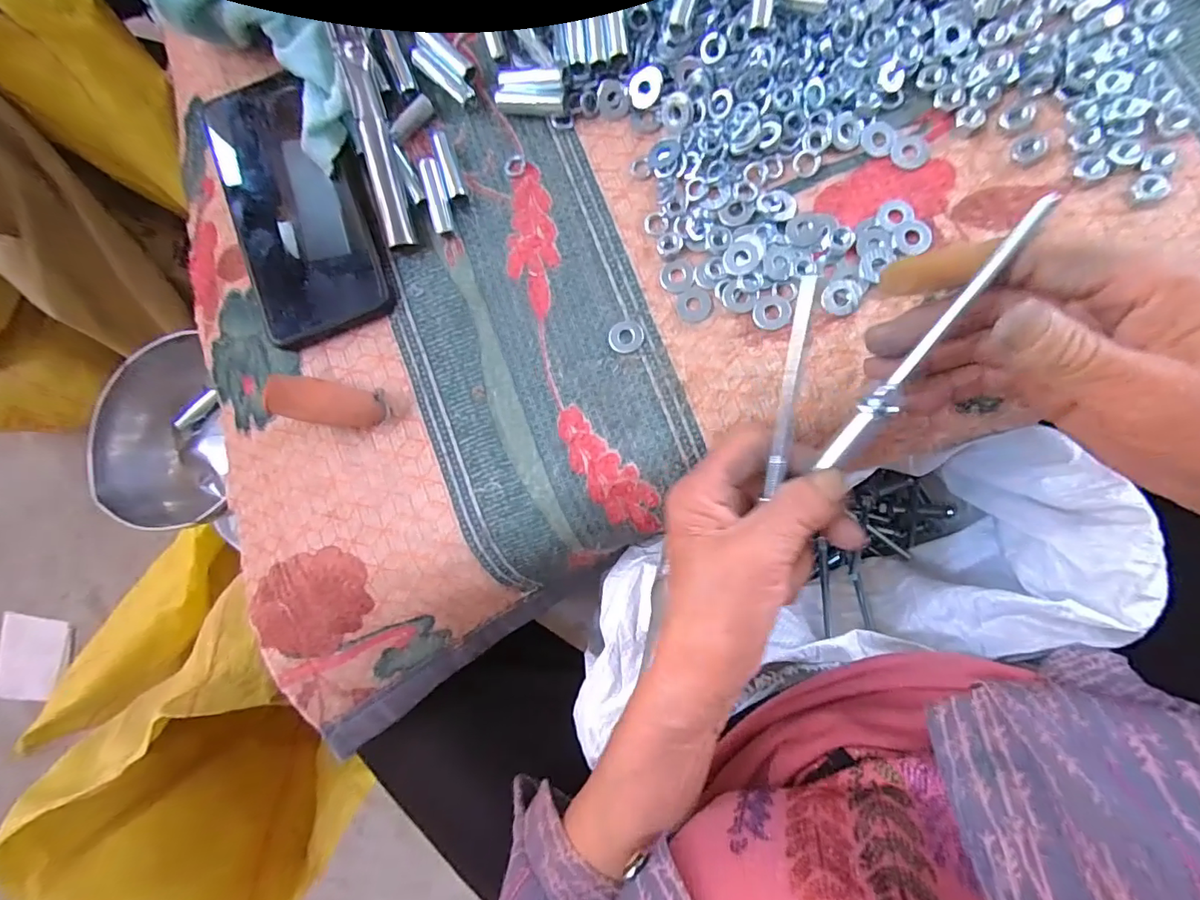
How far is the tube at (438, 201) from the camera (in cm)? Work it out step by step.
Edge pixels: (427, 156), (446, 236)
Real size across the view ~ 4.7 cm
Size in pixels = sqrt((446 - 427)**2 + (236 - 156)**2) = 82 px
Focal length ~ 510 px
Depth = focal length * real size / size in pixels = 510 * 4.7 / 82 = 29.2 cm
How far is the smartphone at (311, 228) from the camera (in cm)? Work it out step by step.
Edge pixels: (257, 81), (343, 332)
Real size across the view ~ 15.4 cm
Size in pixels = sqrt((343 - 257)**2 + (332 - 81)**2) = 265 px
Depth = focal length * real size / size in pixels = 510 * 15.4 / 265 = 29.6 cm
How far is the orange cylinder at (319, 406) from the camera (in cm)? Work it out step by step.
Edge pixels: (262, 392), (390, 413)
Real size across the view ~ 7.2 cm
Size in pixels = sqrt((390 - 262)**2 + (413 - 392)**2) = 130 px
Depth = focal length * real size / size in pixels = 510 * 7.2 / 130 = 28.2 cm
